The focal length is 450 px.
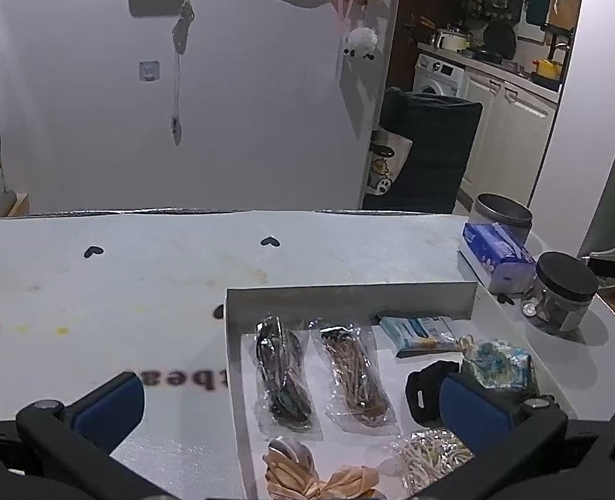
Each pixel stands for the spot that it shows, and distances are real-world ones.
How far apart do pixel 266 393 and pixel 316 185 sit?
1053mm

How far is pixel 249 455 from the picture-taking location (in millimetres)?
352

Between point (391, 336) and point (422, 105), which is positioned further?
point (422, 105)

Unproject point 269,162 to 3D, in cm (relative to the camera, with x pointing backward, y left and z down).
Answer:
(-133.5, 11.3, -26.3)

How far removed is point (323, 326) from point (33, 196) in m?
1.140

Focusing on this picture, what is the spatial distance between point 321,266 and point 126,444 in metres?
0.360

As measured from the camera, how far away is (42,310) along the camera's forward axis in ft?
1.527

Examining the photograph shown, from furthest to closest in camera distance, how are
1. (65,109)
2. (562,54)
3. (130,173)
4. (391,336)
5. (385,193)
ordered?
1. (562,54)
2. (385,193)
3. (130,173)
4. (65,109)
5. (391,336)

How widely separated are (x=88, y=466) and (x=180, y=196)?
4.319 ft

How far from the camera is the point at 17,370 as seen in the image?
38.3 cm

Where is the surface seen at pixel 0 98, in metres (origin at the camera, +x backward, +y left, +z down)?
(-1.024, 0.881, -0.452)

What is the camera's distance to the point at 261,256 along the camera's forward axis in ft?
2.042

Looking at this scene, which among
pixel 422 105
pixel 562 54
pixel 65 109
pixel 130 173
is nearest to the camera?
pixel 65 109

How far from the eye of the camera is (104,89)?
110.7 cm

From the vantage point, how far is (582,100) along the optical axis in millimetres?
1634

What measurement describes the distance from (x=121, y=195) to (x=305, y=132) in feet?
1.924

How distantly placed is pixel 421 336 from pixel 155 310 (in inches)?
12.26

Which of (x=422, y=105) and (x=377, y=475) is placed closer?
(x=377, y=475)

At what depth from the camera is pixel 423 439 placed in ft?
1.166

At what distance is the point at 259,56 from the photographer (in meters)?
1.160

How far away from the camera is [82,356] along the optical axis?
420 millimetres

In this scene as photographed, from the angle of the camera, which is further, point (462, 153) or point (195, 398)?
point (462, 153)

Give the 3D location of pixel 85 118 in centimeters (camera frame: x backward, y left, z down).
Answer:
(-113.4, 63.1, -38.5)
